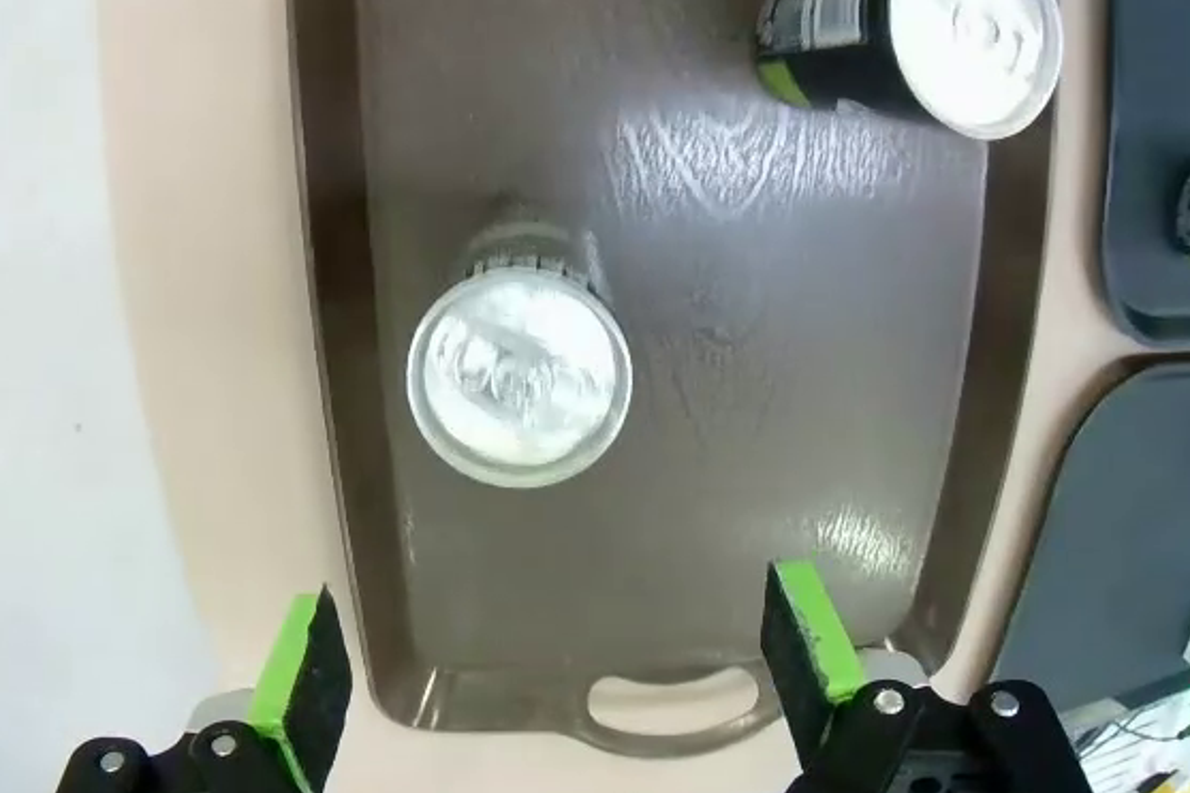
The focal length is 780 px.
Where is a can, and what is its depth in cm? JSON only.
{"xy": [518, 355], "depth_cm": 17.5}
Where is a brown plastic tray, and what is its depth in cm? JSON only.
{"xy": [524, 18], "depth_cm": 25.5}
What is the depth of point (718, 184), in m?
0.275
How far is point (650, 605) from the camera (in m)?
0.339
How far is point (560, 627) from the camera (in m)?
0.343
